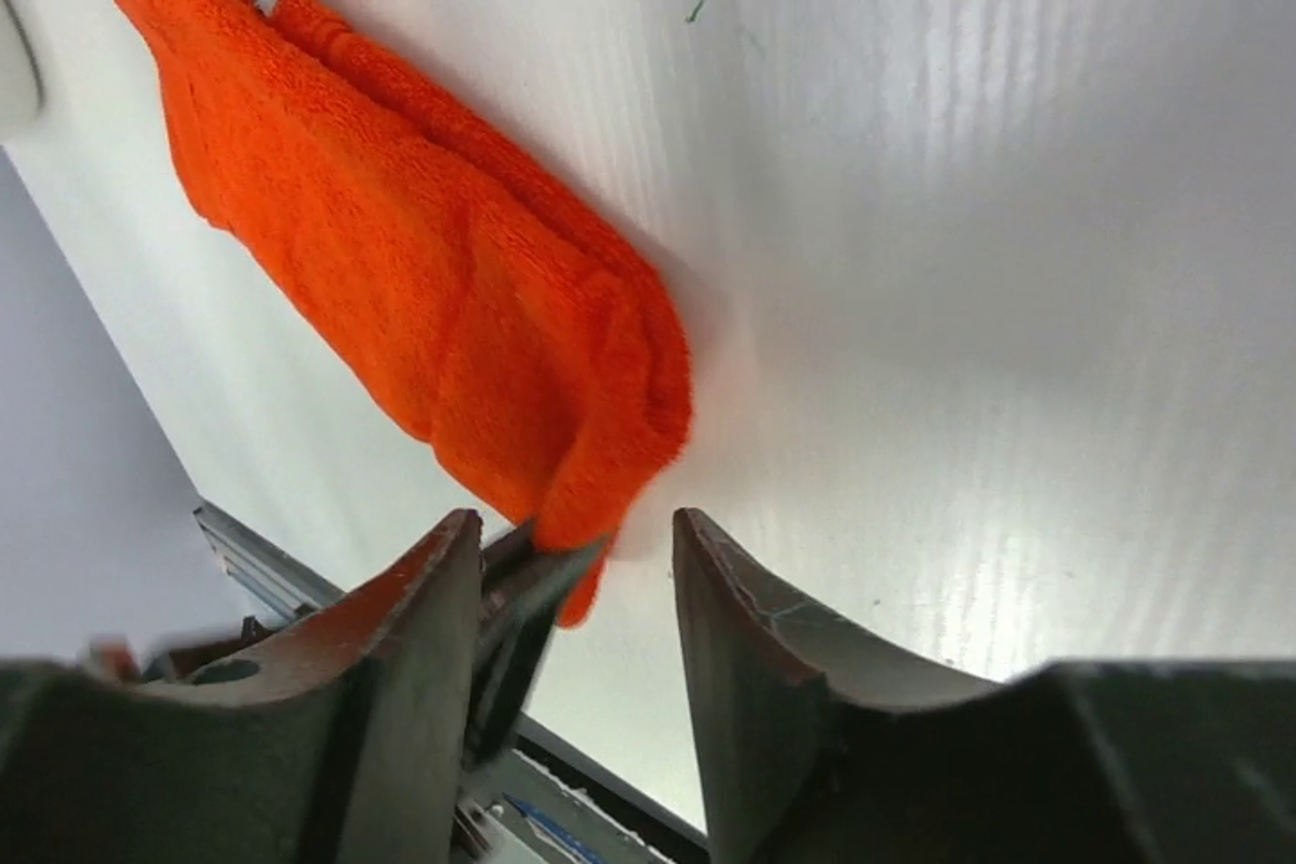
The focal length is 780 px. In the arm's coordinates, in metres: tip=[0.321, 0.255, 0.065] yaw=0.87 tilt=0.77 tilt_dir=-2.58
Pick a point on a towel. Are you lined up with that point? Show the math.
Towel: pixel (488, 305)
Going straight down, the gripper lands at: (744, 392)
Gap right in the image ≈ -0.070 m
Gap up in the image ≈ 0.004 m
Image right, in the arm's axes = (cos(yaw), sin(yaw)) = (cos(0.87), sin(0.87)) = (0.645, 0.764)
Image up, in the arm's axes = (-sin(yaw), cos(yaw)) = (-0.764, 0.645)
Move = gap right × image right + gap up × image up = -0.070 × (0.645, 0.764) + 0.004 × (-0.764, 0.645) = (-0.048, -0.051) m
New position = tip + move = (0.321, 0.255) + (-0.048, -0.051) = (0.273, 0.204) m
Distance to move = √((-0.048)² + (-0.051)²) = 0.070 m
Lined up (within 0.02 m)? 0.070 ≥ 0.02, so no
